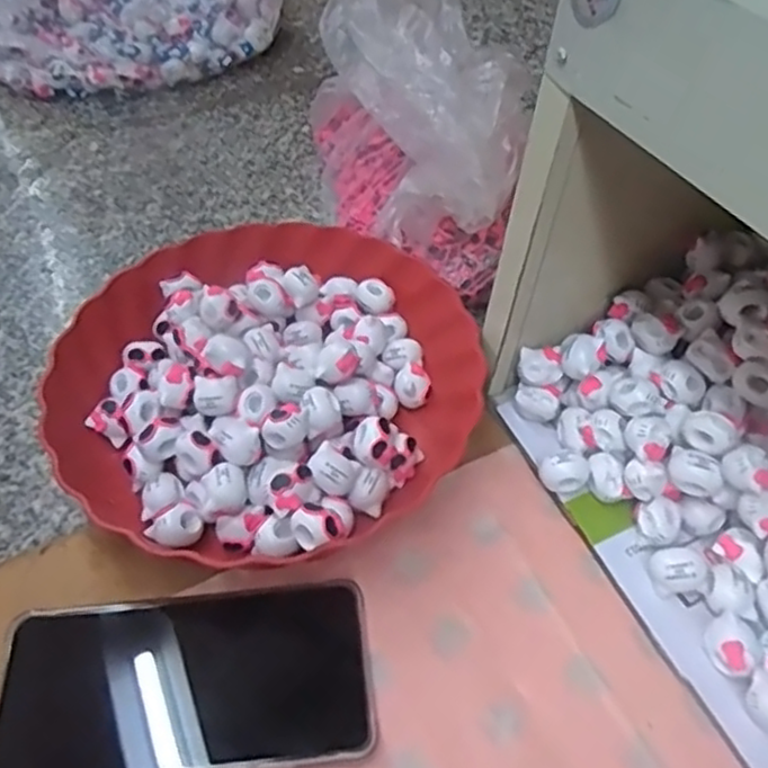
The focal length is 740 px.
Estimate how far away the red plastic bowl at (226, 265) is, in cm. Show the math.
Edge pixels: (37, 395), (483, 395)
Actual size ≈ 26.6 cm
Size in pixels = 483 - 37 = 446 px
Distance from the camera = focal length × actual size / size in pixels = 740 × 26.6 / 446 = 44.1 cm
